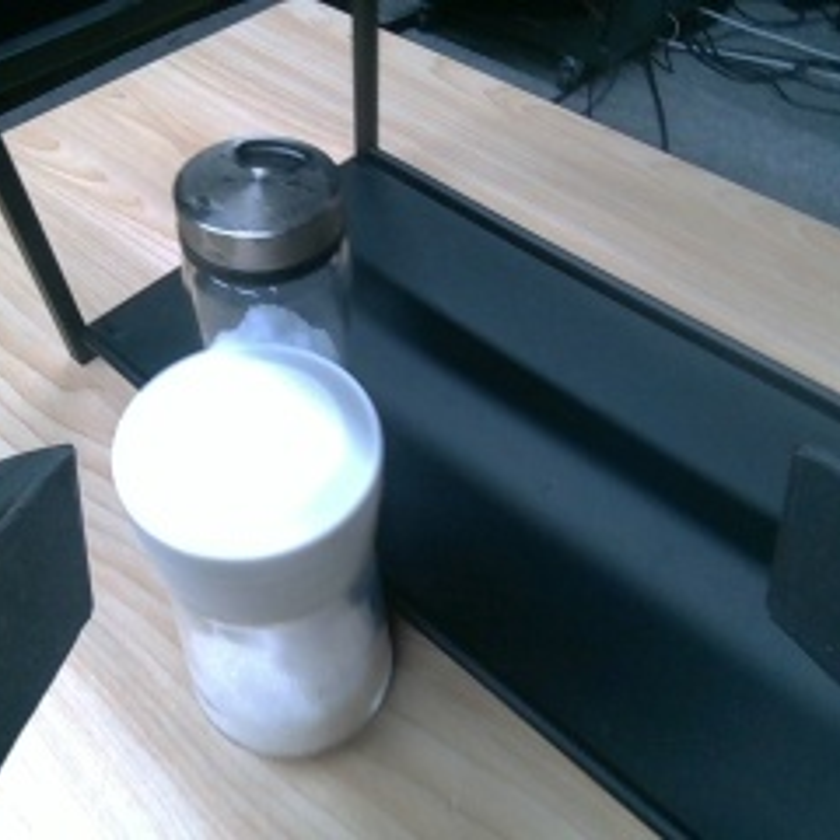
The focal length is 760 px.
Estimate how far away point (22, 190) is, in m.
0.292
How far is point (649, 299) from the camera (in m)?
0.362
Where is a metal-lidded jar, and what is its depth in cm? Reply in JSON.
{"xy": [260, 246], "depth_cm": 23.6}
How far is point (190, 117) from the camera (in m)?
0.496
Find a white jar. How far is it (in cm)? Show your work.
Position in the image: (260, 540)
Opposite edges: (169, 586), (374, 506)
Size in pixels = sqrt((374 - 169)**2 + (586 - 506)**2) = 220 px
Physical size ~ 4.7 cm
Depth = focal length * physical size / size in pixels = 760 * 4.7 / 220 = 16.2 cm
